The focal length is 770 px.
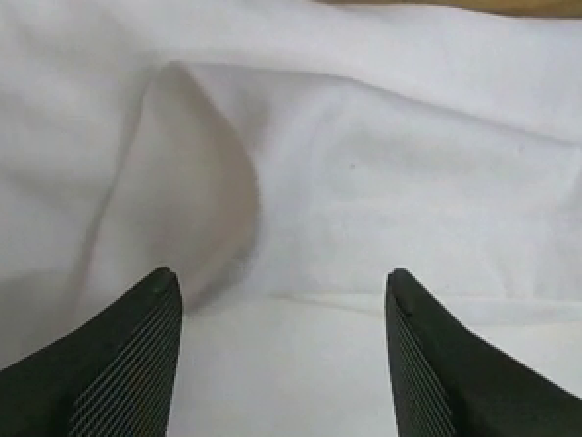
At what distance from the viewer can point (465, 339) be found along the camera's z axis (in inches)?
4.14

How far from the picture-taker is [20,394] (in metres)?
0.087

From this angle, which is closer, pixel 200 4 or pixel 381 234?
pixel 200 4

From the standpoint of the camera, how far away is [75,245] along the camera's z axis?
0.174 meters

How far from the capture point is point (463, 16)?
0.720ft

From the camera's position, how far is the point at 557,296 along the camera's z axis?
235mm

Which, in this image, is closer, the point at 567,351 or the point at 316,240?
the point at 316,240

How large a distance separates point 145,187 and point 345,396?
85mm

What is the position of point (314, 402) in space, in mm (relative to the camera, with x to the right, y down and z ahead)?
(6, 50, 211)

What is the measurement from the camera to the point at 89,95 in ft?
0.568

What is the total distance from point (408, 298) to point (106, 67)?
0.092 meters

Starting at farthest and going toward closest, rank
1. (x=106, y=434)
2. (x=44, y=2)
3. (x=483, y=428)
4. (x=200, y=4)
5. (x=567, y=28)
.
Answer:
(x=567, y=28) → (x=200, y=4) → (x=44, y=2) → (x=106, y=434) → (x=483, y=428)

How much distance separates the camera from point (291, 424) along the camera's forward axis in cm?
20.8

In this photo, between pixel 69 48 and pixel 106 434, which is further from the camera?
pixel 69 48

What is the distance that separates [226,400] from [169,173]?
62mm

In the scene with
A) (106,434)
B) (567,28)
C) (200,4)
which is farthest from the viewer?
(567,28)

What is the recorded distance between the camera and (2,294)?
167 millimetres

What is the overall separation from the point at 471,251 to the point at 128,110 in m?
0.106

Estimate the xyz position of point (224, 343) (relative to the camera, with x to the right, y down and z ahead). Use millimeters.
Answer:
(-17, 32, 198)

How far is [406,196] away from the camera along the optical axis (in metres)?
0.210

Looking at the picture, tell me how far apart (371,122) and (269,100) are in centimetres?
3.3

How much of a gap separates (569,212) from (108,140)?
0.140m

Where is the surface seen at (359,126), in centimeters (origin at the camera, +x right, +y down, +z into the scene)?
(1.7, -2.3, 19.0)
